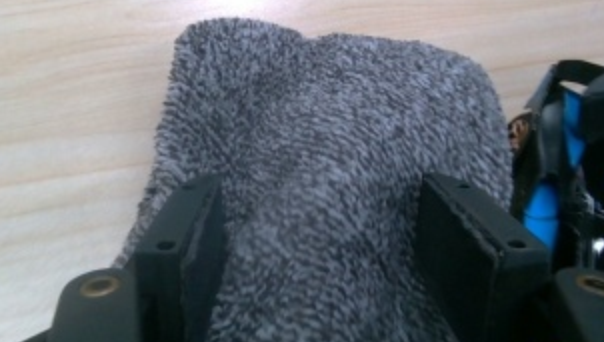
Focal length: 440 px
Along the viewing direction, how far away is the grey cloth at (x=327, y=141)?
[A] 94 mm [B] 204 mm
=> A
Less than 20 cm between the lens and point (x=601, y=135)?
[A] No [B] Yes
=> B
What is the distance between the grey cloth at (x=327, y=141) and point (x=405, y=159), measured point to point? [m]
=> 0.019 m
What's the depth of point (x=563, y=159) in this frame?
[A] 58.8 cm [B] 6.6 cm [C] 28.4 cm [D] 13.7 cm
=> D
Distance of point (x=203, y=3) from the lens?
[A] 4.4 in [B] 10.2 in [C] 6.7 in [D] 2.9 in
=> C
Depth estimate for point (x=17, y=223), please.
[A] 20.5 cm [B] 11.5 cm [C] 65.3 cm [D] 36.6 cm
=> B
